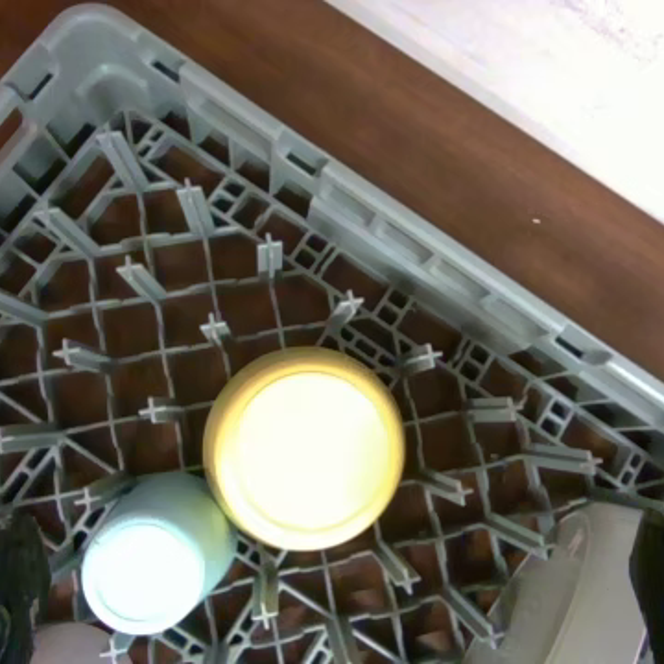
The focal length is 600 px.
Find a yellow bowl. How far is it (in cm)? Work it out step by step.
Pixel: (303, 432)
Edges: (203, 449), (403, 449)
Apparent span = 403 - 203 = 200 px
Real span: about 10.6 cm
Depth = focal length * real span / apparent span = 600 * 10.6 / 200 = 31.8 cm
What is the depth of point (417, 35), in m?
0.439
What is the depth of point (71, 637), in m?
0.350
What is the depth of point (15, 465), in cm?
37.0
